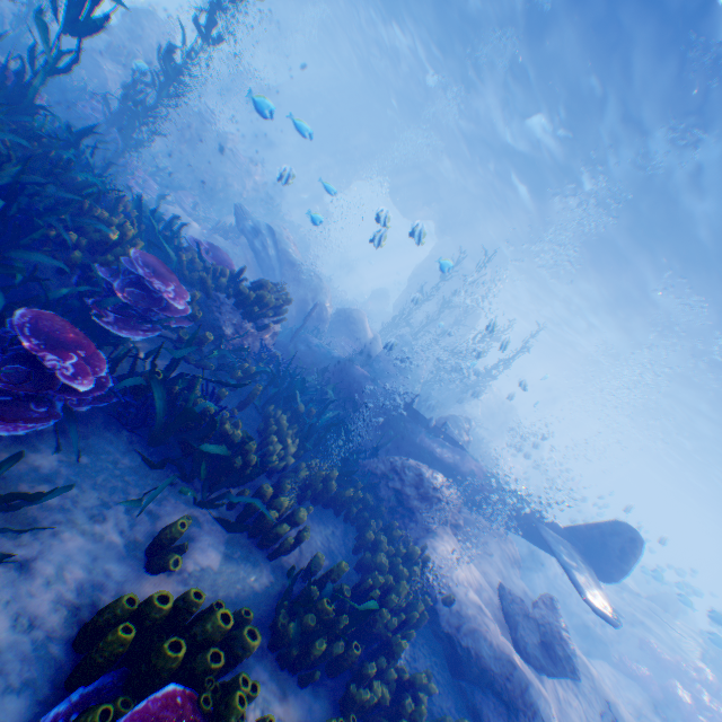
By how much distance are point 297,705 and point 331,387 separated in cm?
560

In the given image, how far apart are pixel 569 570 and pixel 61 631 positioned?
915 cm

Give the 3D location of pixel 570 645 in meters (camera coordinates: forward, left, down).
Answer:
(6.34, -3.67, 5.00)

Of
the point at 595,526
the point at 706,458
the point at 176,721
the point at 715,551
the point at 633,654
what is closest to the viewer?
the point at 176,721

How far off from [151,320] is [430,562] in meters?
5.92

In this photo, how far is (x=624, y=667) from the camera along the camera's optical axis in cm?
1452

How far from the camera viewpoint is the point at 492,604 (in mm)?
6953

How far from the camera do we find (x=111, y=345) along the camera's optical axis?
4578 mm

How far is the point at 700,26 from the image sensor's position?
8.41m

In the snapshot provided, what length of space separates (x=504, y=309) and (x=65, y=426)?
5052 centimetres

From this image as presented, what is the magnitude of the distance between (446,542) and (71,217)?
27.1 feet

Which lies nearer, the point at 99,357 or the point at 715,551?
the point at 99,357

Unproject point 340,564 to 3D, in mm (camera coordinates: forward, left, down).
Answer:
(4371, 253, 2466)

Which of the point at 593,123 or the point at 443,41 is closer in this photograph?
the point at 593,123

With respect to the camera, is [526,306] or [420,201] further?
[526,306]

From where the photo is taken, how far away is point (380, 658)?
4.19 m

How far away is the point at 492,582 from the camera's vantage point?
815 centimetres

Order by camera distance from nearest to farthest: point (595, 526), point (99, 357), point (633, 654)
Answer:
point (99, 357)
point (595, 526)
point (633, 654)

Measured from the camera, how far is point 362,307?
3450 centimetres

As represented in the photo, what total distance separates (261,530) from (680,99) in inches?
584

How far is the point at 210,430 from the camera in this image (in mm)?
4352

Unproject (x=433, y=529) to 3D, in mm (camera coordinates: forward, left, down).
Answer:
(7496, -1511, 3502)

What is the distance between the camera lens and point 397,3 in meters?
16.5
